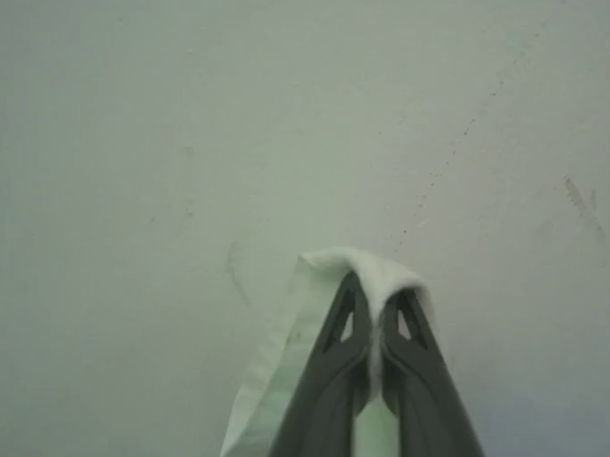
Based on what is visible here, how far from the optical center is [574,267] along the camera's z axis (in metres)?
0.167

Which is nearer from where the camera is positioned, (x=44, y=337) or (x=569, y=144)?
(x=569, y=144)

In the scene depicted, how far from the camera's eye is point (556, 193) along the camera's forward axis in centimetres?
16.1

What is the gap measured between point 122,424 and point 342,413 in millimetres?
204

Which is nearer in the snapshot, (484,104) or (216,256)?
(484,104)

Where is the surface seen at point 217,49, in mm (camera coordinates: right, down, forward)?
(-31, -65, 164)

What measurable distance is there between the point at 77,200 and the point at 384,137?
12.5 cm

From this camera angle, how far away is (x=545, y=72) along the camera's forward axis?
150 millimetres

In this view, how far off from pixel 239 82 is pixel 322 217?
5.9 centimetres

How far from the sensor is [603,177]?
0.512ft

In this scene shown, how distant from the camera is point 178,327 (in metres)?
0.213

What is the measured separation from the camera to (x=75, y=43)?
0.171 metres

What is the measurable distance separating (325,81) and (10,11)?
11.4 cm

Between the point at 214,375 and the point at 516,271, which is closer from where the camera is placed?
the point at 516,271

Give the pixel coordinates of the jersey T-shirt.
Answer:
(273,390)

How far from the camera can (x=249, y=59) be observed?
0.537ft

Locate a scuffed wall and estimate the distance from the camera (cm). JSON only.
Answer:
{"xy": [90, 88], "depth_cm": 17.5}

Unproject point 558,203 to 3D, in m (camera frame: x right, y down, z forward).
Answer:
(0.101, -0.010, 0.162)

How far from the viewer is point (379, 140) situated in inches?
6.49
